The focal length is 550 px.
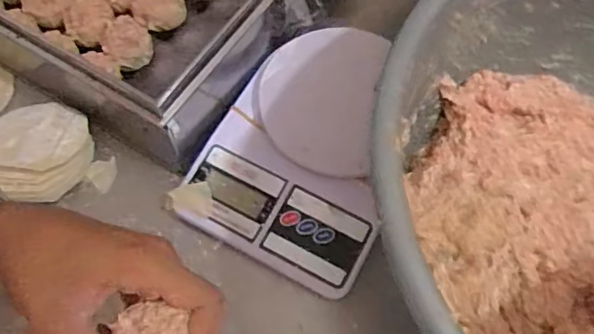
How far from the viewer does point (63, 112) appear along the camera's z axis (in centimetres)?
45.0

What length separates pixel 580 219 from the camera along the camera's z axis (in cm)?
37.8

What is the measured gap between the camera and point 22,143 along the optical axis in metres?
0.429

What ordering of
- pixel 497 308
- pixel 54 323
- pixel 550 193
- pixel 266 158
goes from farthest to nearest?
1. pixel 266 158
2. pixel 550 193
3. pixel 497 308
4. pixel 54 323

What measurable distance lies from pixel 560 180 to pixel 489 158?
2.24 inches

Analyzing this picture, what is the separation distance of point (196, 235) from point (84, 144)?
0.385 ft

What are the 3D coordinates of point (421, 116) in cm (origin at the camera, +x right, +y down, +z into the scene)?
(9.3, -3.8, 40.7)

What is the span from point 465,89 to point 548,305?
0.171m

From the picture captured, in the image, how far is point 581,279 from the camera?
14.13 inches

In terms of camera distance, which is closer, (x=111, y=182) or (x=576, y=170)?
(x=576, y=170)

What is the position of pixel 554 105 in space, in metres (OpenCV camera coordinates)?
(0.199, -0.048, 0.425)

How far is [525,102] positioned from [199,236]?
270 millimetres

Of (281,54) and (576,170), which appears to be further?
(281,54)

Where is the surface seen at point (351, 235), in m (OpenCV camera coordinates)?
(0.041, 0.051, 0.409)

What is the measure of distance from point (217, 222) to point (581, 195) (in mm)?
263

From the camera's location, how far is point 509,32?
419mm

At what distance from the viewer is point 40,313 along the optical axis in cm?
29.0

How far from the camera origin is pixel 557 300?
34.1cm

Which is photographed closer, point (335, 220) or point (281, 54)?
point (335, 220)

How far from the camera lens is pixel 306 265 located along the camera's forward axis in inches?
15.96

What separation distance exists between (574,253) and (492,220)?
0.058 meters

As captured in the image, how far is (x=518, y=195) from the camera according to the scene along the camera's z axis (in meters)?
0.381

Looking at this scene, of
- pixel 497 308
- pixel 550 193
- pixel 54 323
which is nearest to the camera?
pixel 54 323
